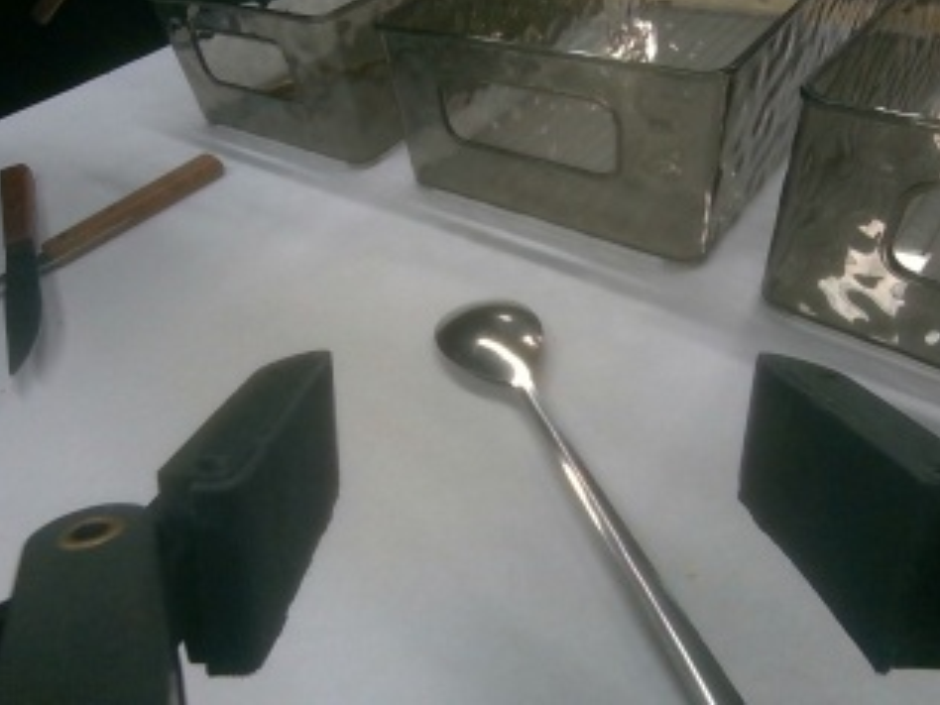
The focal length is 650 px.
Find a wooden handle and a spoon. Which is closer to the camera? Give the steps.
Wooden handle: pixel (200, 171), depth ≈ 34.9 cm
Spoon: pixel (489, 337), depth ≈ 23.8 cm
Comparison: 23.8 < 34.9
Answer: spoon
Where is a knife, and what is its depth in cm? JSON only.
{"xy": [25, 304], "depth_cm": 28.2}
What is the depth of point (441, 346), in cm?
23.7
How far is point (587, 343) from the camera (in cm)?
23.1
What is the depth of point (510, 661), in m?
0.159
